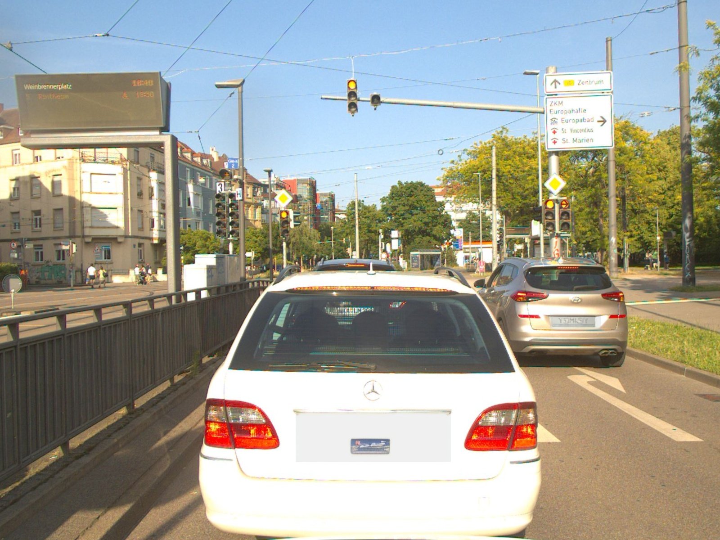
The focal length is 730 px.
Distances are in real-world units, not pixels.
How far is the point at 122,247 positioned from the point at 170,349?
71.9 m

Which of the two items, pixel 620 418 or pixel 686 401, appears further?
pixel 686 401

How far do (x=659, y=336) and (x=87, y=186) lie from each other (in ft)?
226

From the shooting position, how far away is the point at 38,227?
76411mm

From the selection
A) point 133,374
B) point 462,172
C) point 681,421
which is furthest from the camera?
point 462,172

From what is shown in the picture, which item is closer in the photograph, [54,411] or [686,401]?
[54,411]

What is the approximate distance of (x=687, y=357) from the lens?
11.0 m

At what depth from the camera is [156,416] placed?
21.4 ft

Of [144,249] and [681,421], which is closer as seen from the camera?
[681,421]

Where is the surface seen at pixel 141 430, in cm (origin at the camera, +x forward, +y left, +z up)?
(608, 181, -127)

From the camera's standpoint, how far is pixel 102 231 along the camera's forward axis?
7402cm

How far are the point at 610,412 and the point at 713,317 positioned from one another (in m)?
10.3

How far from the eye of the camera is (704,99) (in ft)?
82.2

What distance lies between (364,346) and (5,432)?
7.28ft

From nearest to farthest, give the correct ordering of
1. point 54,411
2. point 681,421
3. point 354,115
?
1. point 54,411
2. point 681,421
3. point 354,115

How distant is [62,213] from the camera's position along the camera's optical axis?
74673 mm

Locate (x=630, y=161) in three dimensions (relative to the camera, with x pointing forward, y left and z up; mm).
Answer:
(48086, -18014, 6877)

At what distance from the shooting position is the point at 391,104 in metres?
19.2

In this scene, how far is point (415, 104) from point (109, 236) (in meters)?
61.4

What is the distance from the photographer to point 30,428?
4386mm

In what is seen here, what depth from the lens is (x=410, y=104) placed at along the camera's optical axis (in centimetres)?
1919

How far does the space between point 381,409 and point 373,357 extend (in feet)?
0.75

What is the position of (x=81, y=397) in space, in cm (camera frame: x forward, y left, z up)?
(520, 197, -86)
